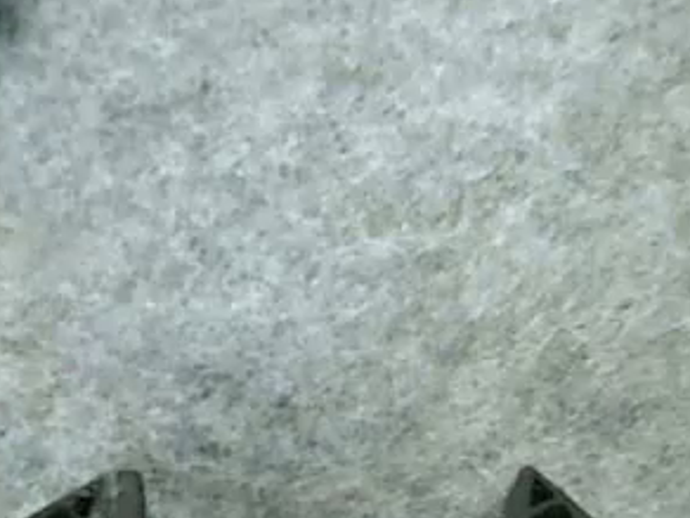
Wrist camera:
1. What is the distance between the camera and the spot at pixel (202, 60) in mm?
Approximately 121 mm.
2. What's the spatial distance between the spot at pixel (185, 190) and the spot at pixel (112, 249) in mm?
Approximately 11 mm.
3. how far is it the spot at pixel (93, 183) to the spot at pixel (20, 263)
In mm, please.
Approximately 12 mm.
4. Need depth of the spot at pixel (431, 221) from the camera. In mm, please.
Approximately 129 mm.
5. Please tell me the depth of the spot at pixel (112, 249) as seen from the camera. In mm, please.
Approximately 122 mm.
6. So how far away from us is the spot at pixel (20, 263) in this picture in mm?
Approximately 119 mm.
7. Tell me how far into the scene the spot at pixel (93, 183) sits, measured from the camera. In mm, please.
Approximately 120 mm.
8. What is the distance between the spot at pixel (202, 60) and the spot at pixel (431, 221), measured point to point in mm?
Approximately 32 mm.
